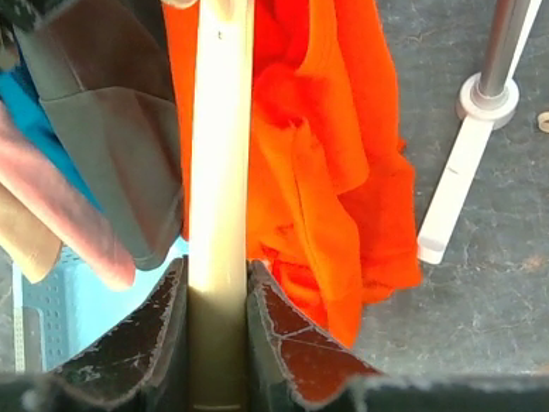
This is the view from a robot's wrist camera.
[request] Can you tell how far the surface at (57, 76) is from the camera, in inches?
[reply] 11.3 in.
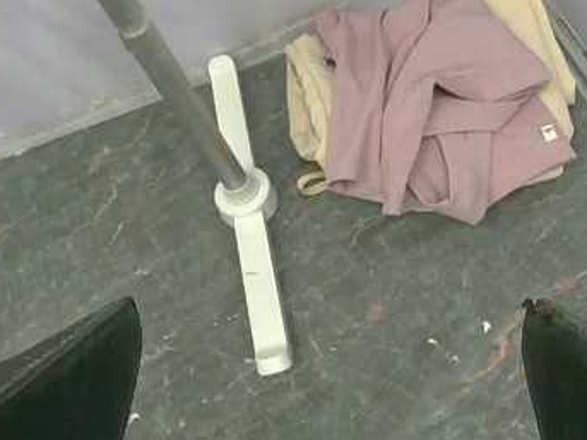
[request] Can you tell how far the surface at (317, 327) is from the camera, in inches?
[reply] 23.2 in.
